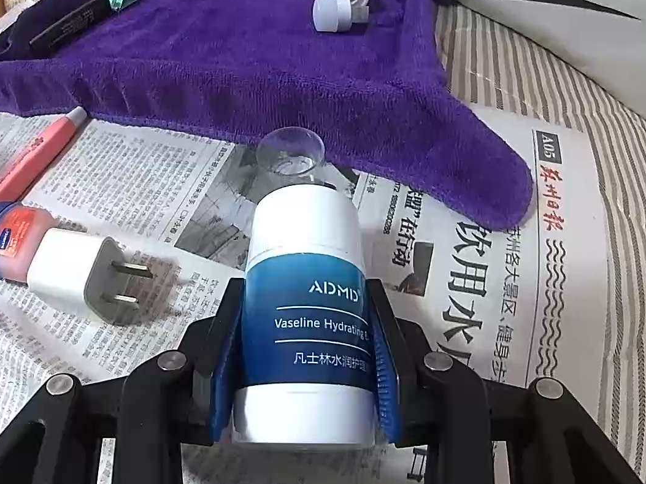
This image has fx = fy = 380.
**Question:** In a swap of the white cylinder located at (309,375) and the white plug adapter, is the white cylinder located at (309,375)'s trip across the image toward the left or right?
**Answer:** left

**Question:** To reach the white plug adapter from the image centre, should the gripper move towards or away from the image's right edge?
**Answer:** away from

